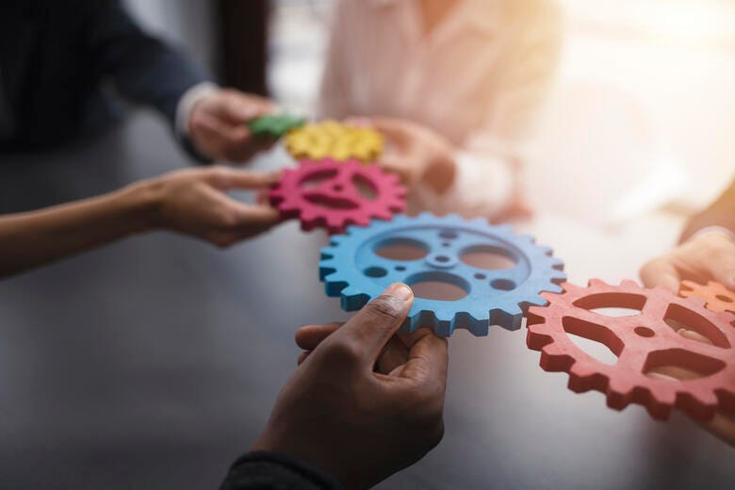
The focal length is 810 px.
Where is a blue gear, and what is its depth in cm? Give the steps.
Position in the image: (444, 266)
Opposite edges: (321, 258), (563, 281)
Apparent span = √((563 − 321)² + (281 − 258)²) = 243 px
Real span ≈ 16.0 cm
Distance = focal length × real span ÷ apparent span = 810 × 16.0 ÷ 243 = 53.3 cm
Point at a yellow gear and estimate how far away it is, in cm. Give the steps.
Position in the image: (334, 142)
Opposite edges: (285, 140), (383, 144)
Apparent span = √((383 − 285)² + (144 − 140)²) = 98 px
Real span ≈ 8.8 cm
Distance = focal length × real span ÷ apparent span = 810 × 8.8 ÷ 98 = 72.7 cm
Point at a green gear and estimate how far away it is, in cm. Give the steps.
Position in the image: (274, 125)
Opposite edges: (250, 129), (305, 121)
Apparent span = √((305 − 250)² + (129 − 121)²) = 56 px
Real span ≈ 5.4 cm
Distance = focal length × real span ÷ apparent span = 810 × 5.4 ÷ 56 = 78.1 cm
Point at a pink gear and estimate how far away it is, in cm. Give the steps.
Position in the image: (336, 194)
Opposite edges: (269, 194), (405, 194)
Apparent span = 405 − 269 = 136 px
Real span ≈ 10.7 cm
Distance = focal length × real span ÷ apparent span = 810 × 10.7 ÷ 136 = 63.7 cm
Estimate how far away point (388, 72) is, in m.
0.939
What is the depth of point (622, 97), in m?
0.938
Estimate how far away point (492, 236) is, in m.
0.581
